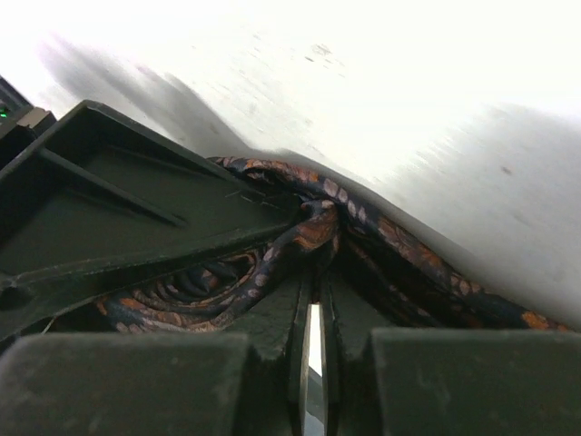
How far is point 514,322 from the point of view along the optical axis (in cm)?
8.9

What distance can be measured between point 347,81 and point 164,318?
0.093 m

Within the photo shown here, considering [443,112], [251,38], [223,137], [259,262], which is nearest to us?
[443,112]

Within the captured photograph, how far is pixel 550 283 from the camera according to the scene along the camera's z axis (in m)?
0.080

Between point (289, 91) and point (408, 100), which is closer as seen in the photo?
point (408, 100)

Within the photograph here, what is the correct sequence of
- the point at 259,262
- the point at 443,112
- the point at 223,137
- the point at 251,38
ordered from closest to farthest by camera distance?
1. the point at 443,112
2. the point at 251,38
3. the point at 259,262
4. the point at 223,137

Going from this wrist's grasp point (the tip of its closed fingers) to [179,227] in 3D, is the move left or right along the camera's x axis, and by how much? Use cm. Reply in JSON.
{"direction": "left", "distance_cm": 4.4}

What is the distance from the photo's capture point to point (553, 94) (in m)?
0.058

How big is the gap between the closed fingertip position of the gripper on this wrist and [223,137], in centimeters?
5.9

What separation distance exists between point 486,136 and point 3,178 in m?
0.127

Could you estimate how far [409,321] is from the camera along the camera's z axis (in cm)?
10.8

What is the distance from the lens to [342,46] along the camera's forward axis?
0.269 ft

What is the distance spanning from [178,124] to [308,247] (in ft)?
0.316

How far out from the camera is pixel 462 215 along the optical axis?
87 millimetres

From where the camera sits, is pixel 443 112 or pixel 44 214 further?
pixel 44 214

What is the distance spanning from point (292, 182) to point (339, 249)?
0.025 m

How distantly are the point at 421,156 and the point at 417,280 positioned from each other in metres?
0.036

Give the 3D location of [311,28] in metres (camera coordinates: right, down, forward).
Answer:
(0.005, -0.041, 0.085)

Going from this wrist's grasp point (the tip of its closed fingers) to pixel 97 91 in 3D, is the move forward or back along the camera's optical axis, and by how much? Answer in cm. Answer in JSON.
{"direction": "forward", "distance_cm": 8.0}

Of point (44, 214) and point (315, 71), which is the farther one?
point (44, 214)

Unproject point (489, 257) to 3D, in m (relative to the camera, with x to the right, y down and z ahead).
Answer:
(0.047, 0.009, 0.089)

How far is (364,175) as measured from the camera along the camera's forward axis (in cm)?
10.4

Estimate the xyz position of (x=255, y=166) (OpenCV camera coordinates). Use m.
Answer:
(-0.011, -0.017, 0.131)

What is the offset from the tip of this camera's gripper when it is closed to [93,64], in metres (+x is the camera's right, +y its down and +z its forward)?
(-0.108, -0.095, 0.056)

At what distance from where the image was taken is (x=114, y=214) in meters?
0.127

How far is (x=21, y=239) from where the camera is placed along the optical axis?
0.122 meters

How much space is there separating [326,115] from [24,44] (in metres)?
0.275
